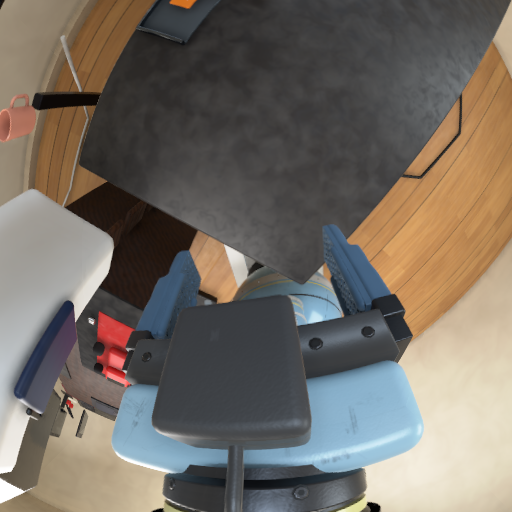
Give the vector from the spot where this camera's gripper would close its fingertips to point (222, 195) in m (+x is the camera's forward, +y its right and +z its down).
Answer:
(0.305, -0.074, -0.129)

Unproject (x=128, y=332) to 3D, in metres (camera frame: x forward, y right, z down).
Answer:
(0.600, -0.408, 0.245)

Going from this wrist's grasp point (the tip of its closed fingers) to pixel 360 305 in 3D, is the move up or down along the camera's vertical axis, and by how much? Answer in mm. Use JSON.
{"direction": "down", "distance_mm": 22}

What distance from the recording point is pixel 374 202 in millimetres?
470

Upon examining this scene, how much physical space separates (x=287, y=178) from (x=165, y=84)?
326mm

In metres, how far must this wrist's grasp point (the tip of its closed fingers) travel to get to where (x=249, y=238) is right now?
0.368

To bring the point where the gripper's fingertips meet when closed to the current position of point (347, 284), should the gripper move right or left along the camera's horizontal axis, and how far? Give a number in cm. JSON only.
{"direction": "right", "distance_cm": 4.2}

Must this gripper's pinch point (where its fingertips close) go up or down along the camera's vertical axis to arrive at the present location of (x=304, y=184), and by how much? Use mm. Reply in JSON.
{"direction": "up", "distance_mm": 152}

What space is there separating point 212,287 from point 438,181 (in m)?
1.794

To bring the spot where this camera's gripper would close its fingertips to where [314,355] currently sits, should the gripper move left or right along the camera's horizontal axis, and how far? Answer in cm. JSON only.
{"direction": "right", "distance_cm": 1.6}

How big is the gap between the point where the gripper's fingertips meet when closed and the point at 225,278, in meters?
1.390

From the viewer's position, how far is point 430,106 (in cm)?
32.1

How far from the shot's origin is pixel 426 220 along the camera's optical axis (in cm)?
126.6

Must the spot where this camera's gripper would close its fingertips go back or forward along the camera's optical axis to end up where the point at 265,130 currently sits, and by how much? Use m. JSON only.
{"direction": "forward", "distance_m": 0.229}

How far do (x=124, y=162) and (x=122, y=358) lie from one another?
0.660 meters

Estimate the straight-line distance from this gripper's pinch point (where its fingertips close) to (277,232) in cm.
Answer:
36.5

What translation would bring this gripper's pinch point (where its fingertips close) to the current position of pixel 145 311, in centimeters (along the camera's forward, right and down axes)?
(-5.2, -6.1, 3.1)

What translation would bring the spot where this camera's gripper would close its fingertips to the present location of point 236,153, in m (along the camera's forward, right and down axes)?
(0.254, -0.041, -0.205)

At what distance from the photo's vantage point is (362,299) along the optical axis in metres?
0.087

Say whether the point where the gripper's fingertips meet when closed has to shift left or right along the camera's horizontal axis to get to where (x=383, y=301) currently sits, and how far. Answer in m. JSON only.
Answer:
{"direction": "right", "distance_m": 0.052}
